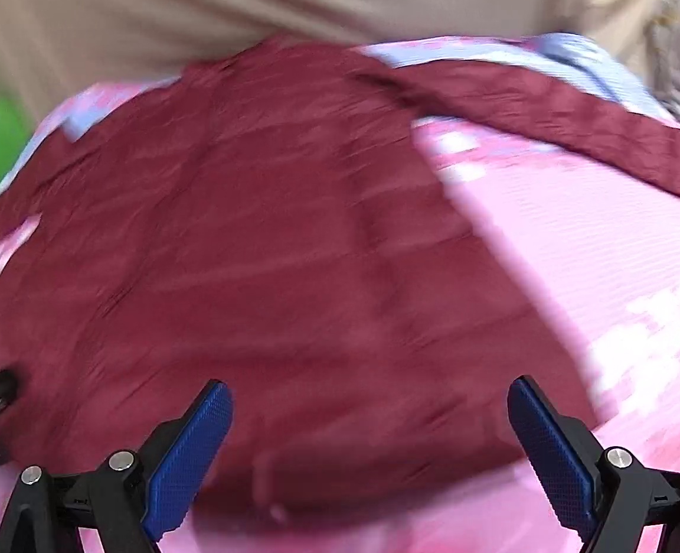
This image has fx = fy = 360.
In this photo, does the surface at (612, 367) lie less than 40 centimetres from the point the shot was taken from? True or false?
true
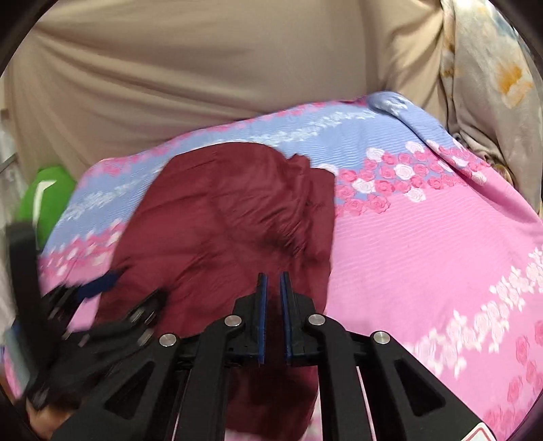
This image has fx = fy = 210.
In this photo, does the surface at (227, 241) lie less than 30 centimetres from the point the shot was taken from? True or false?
true
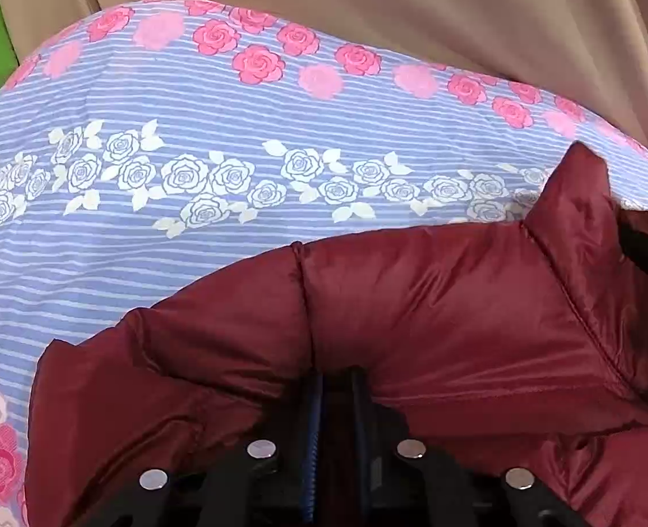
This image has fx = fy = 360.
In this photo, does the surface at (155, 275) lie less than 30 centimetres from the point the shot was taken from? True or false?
true
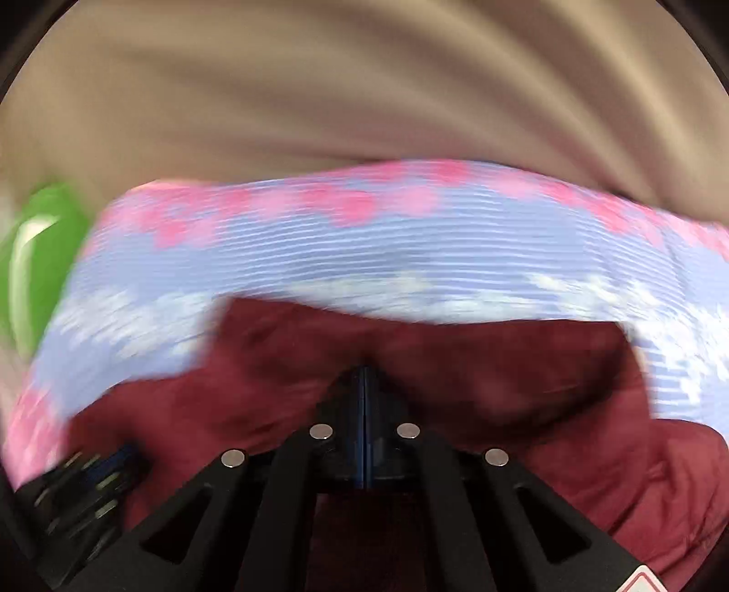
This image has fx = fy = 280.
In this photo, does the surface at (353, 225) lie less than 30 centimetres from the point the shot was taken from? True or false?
true
